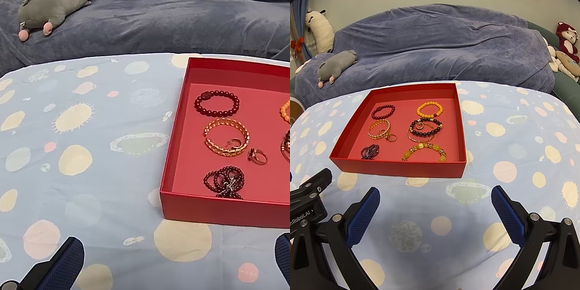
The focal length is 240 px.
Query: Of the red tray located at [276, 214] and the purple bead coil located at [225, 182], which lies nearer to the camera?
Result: The red tray is closer to the camera.
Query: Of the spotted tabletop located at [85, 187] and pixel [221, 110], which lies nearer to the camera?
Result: The spotted tabletop located at [85, 187] is closer to the camera.
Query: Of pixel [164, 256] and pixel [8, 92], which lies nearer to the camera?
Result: Pixel [164, 256] is closer to the camera.
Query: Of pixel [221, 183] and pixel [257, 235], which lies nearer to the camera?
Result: Pixel [257, 235] is closer to the camera.
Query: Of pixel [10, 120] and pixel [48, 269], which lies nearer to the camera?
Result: Pixel [48, 269] is closer to the camera.
